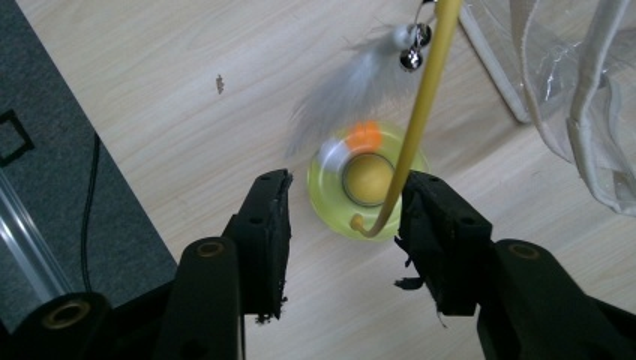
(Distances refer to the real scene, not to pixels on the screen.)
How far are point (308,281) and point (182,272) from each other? Estimated: 233 millimeters.
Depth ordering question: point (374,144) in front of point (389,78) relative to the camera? yes
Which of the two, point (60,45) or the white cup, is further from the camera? I don't see a white cup.
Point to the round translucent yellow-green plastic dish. (368,192)
